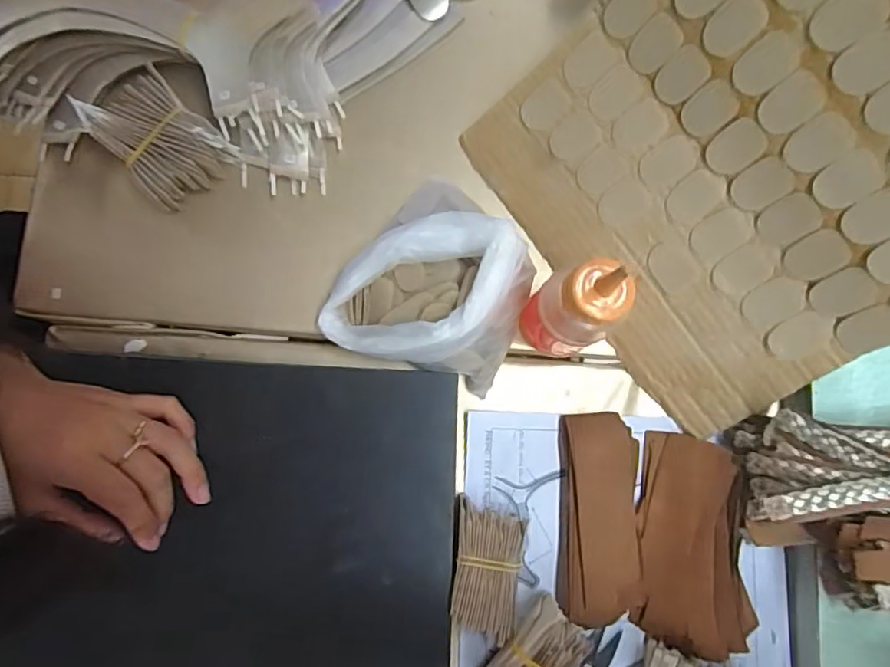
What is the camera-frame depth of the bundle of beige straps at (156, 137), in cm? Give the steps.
Opposite edges: (67, 94), (180, 208)
Actual size across the view ~ 11.3 cm
Size in pixels = sqrt((180 - 67)**2 + (208 - 94)**2) = 161 px
Focal length ~ 580 px
Distance from the camera = focal length * actual size / size in pixels = 580 * 11.3 / 161 = 40.7 cm
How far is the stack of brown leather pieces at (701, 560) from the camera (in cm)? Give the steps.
Opposite edges: (703, 440), (694, 656)
Actual size across the view ~ 14.3 cm
Size in pixels = sqrt((703 - 694)**2 + (656 - 440)**2) = 216 px
Distance from the camera = focal length * actual size / size in pixels = 580 * 14.3 / 216 = 38.4 cm
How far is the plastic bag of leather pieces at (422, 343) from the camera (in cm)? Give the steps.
Opposite edges: (452, 185), (371, 356)
Actual size across the view ~ 12.8 cm
Size in pixels = sqrt((452 - 371)**2 + (356 - 185)**2) = 189 px
Distance from the camera = focal length * actual size / size in pixels = 580 * 12.8 / 189 = 39.3 cm
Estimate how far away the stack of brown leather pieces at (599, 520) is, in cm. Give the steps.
Opposite edges: (599, 412), (598, 628)
Actual size across the view ~ 14.4 cm
Size in pixels = sqrt((599 - 598)**2 + (628 - 412)**2) = 216 px
Distance from the camera = focal length * actual size / size in pixels = 580 * 14.4 / 216 = 38.7 cm
